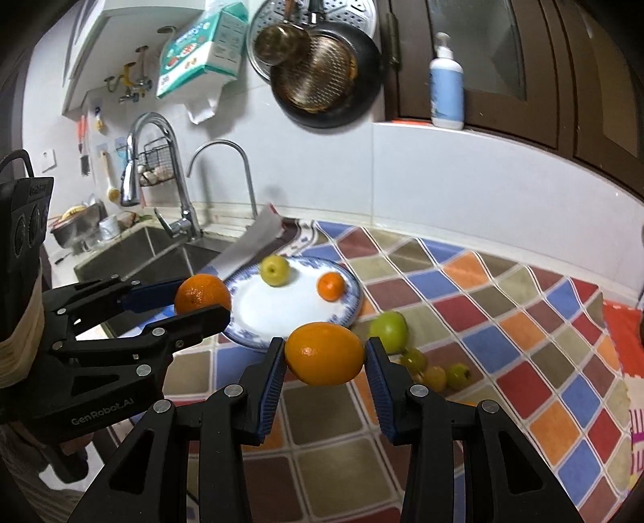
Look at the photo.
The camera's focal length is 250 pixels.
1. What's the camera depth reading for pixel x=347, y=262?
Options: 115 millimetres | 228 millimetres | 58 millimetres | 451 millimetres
451 millimetres
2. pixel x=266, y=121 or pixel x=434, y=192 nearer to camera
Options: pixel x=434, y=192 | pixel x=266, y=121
pixel x=434, y=192
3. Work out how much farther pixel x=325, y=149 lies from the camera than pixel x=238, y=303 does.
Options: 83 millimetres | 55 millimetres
83 millimetres
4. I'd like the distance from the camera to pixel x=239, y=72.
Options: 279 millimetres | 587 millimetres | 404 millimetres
404 millimetres
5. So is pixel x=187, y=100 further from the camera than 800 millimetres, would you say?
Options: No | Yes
No
